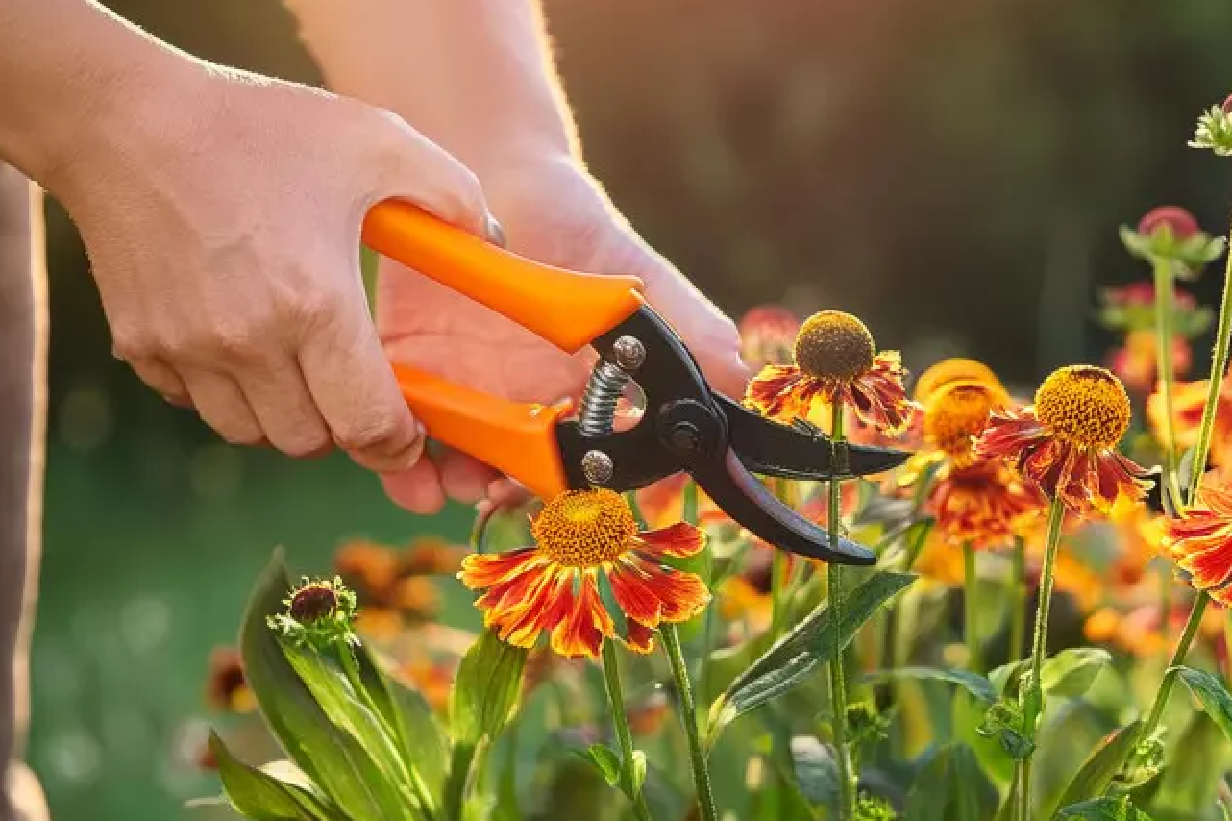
### The orange grip at 504,277 and the pruning shears at 619,362: distance? I need it in centimetres.
Around 4.1 centimetres.

### How wide is the pruning shears at 619,362 where the fingers would close on it? I need it in centimetres.
Around 6.1 centimetres.

### Estimate the camera's range to the orange grip at 504,277. I need it in centimetres.
Around 77.5 centimetres.

### From this vantage point, how far off is the pruning shears at 619,362? I need it in centimetres.
Around 78.1 centimetres.

